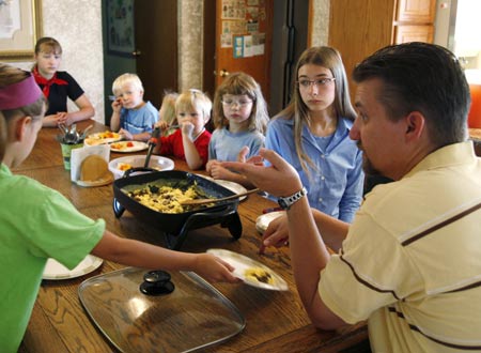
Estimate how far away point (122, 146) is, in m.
2.773
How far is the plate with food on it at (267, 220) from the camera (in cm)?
167.1
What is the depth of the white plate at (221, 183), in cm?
212.1
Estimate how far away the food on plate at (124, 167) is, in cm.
223.8
